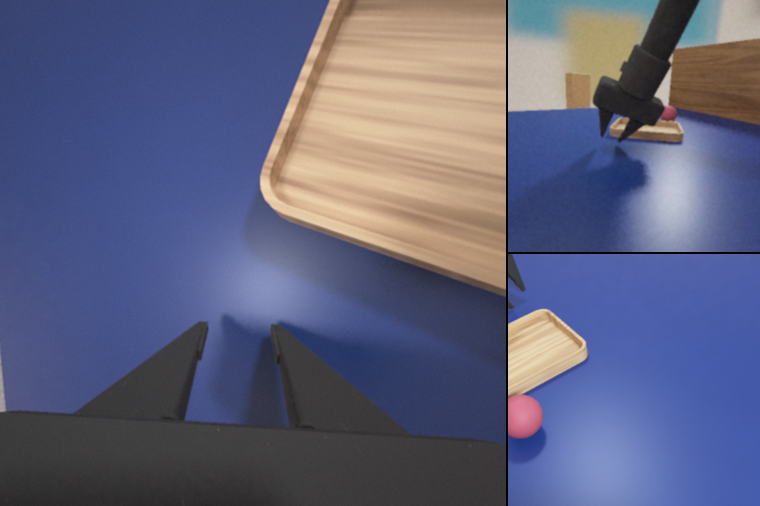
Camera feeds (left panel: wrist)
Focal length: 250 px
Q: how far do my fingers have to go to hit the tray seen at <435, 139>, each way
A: 8.8 cm to the right; 9.3 cm up; 1.3 cm forward
